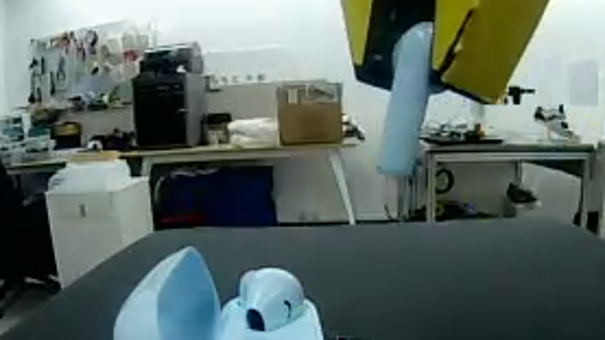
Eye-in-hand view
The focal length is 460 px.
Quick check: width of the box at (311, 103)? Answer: 0.344 meters
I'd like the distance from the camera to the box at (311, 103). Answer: 2.447 meters
